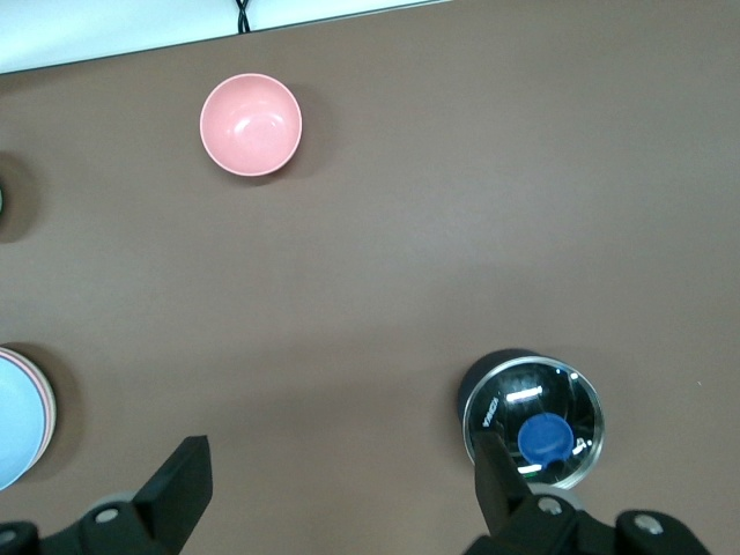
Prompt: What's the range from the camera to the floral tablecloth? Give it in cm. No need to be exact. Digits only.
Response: Not in view.

Prompt: Point to a blue plate.
Response: (15, 419)

Prompt: From where this photo was taken, how far away is the surface at (202, 164)? Give it in cm. No need to be exact. Digits only.
Response: 64

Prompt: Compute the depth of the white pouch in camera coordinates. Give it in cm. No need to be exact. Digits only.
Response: White pouch not found.

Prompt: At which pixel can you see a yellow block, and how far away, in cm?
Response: Can't see any yellow block.

